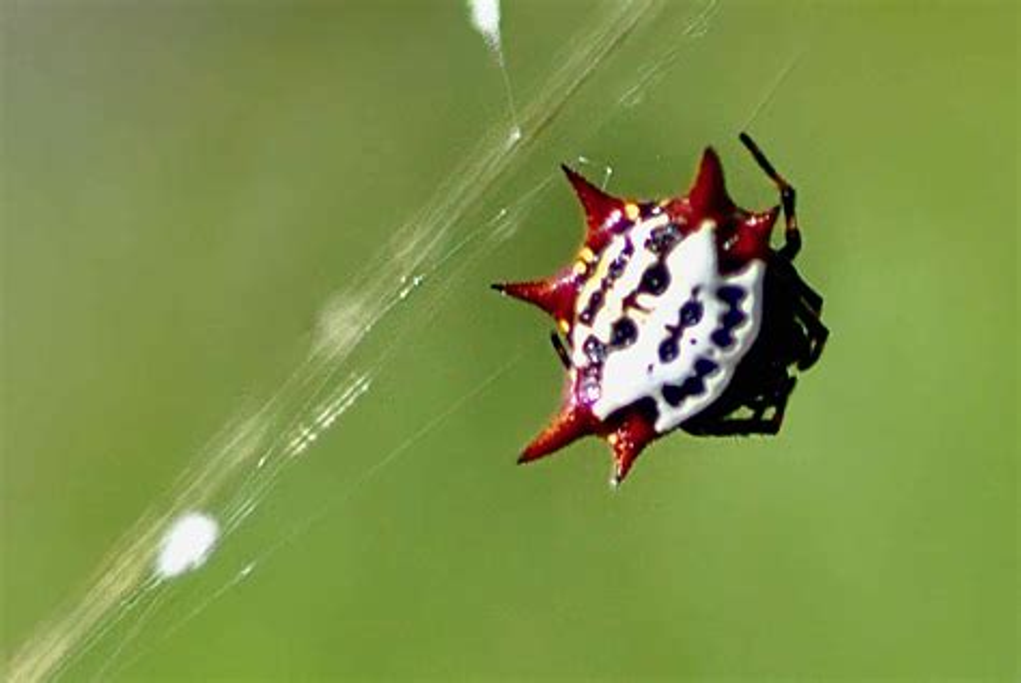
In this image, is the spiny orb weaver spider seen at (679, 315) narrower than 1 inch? yes
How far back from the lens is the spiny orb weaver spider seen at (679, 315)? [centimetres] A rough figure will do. ~8 centimetres
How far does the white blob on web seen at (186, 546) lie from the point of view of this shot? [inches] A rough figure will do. ~3 inches
